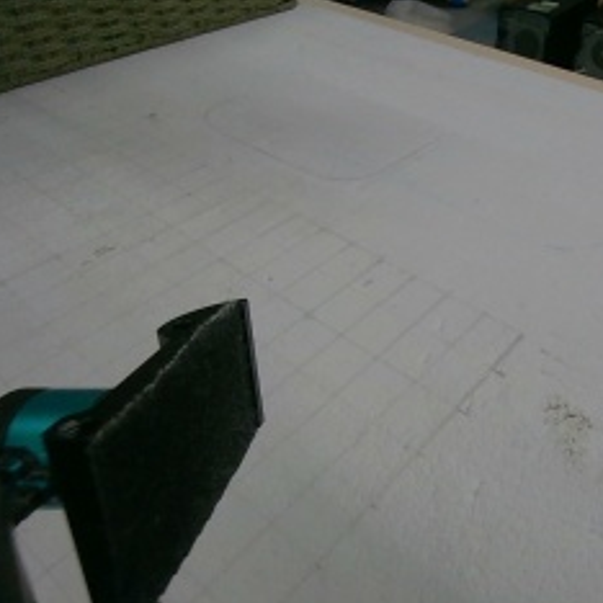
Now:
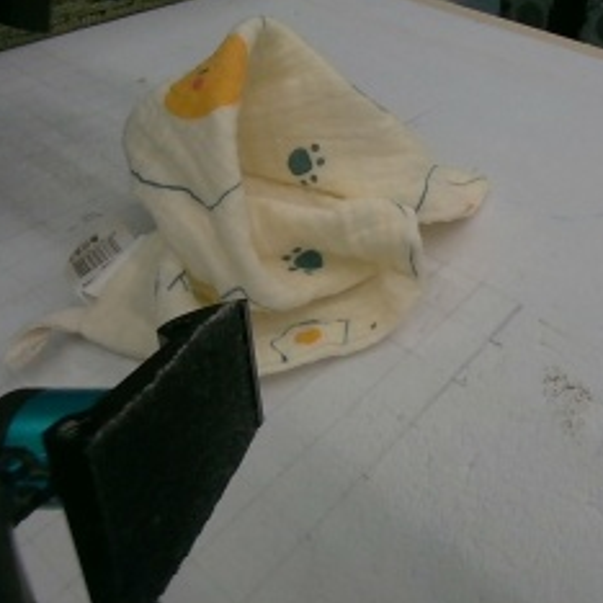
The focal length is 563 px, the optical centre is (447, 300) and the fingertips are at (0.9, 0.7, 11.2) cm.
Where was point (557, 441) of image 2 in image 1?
[559, 469]
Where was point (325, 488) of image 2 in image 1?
[335, 517]
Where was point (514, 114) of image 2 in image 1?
[512, 146]
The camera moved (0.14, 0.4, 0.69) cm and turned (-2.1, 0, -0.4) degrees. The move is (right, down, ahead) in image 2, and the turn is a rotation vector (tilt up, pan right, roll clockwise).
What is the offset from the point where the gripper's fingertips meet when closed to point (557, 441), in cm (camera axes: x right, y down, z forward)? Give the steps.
In image 1: (559, 469)
Lens distortion: small
With the camera's turn undone = (559, 469) rotated by (2.1, 0, 0.4) degrees = (557, 448)
Shift in y = 448 − 441 = 7 px, too small to triangulate
Depth ≈ 18.5 cm
Right of the camera = (x − centre x) × depth / focal length = (557 − 447) × 18.5 / 563 = 3.6 cm
Down from the camera = (y − centre y) × depth / focal length = (441 − 300) × 18.5 / 563 = 4.6 cm
From the fingertips = (right, down, depth) − fingertips = (3.6, 4.6, 18.5) − (0.9, 0.7, 11.2) = (2.7, 3.9, 7.3) cm
Would closing now pinch that exact spot? no
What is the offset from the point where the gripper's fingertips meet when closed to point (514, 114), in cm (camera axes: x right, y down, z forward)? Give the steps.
In image 1: (512, 146)
Lens distortion: small
With the camera's turn undone = (512, 146) rotated by (2.1, 0, 0.4) degrees = (514, 124)
Shift in y = 124 − 114 = 10 px
Pixels from centre = 124 − 300 = -176 px
Depth = (focal length × move down − pixels from centre × move ahead) / shift = (563 × 0.4 − (-176) × 0.69) / 10 = (225.2 − (-121.44)) / 10 = 346.64 / 10 = 34.7 cm
Right of the camera = (x − centre x) × depth / focal length = (514 − 447) × 34.7 / 563 = 4.1 cm
Down from the camera = (y − centre y) × depth / focal length = (114 − 300) × 34.7 / 563 = -11.5 cm
From the fingertips = (right, down, depth) − fingertips = (4.1, -11.5, 34.7) − (0.9, 0.7, 11.2) = (3.2, -12.2, 23.5) cm
Would closing now pinch that exact spot? no
